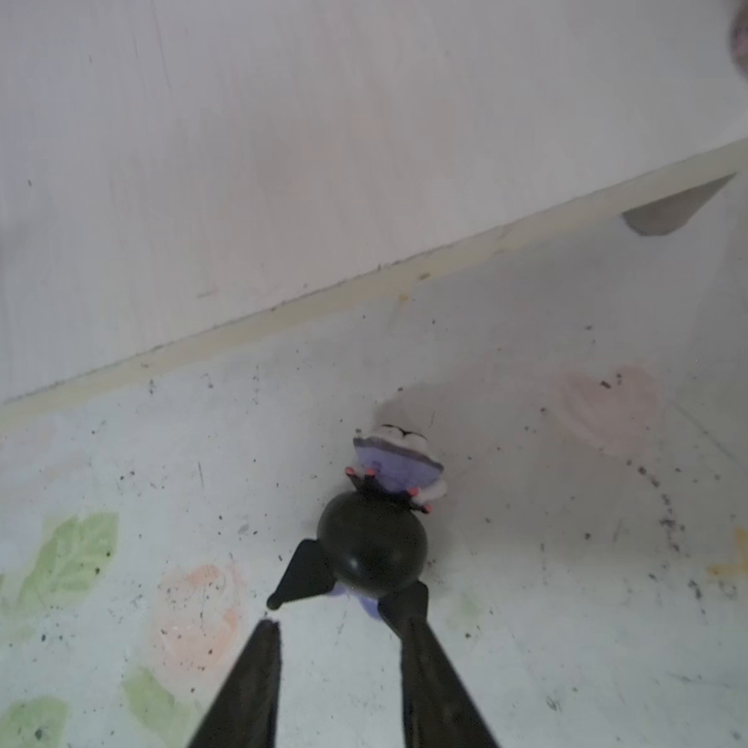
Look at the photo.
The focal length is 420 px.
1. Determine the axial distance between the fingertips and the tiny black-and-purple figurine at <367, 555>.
3.8 centimeters
